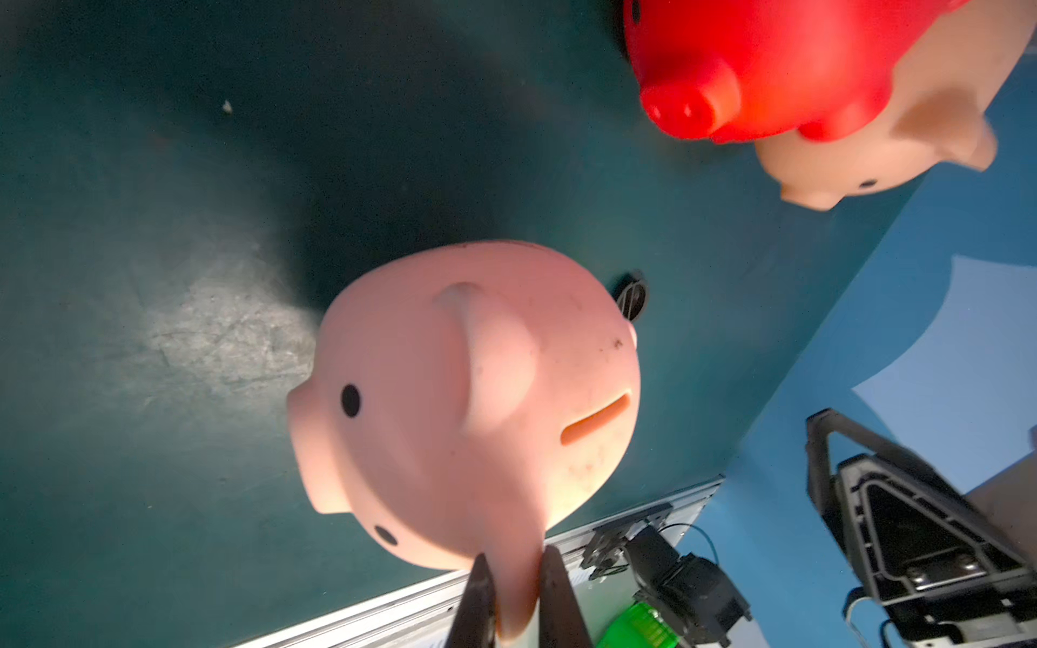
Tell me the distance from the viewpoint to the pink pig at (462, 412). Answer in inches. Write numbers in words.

three inches

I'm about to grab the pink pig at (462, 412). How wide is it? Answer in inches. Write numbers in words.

four inches

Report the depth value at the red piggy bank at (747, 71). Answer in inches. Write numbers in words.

five inches

